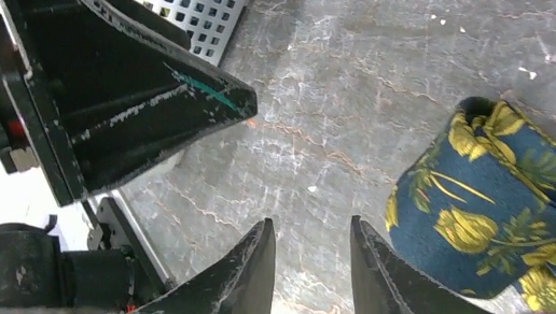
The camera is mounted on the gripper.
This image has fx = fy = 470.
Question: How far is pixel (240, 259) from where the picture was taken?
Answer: approximately 107mm

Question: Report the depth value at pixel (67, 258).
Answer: approximately 424mm

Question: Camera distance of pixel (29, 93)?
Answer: approximately 139mm

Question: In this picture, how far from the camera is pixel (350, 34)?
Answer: approximately 302mm

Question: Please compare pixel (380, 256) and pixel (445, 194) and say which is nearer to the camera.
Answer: pixel (380, 256)

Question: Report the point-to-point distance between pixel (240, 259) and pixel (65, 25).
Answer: approximately 93mm

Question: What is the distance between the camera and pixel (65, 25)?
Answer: approximately 147mm

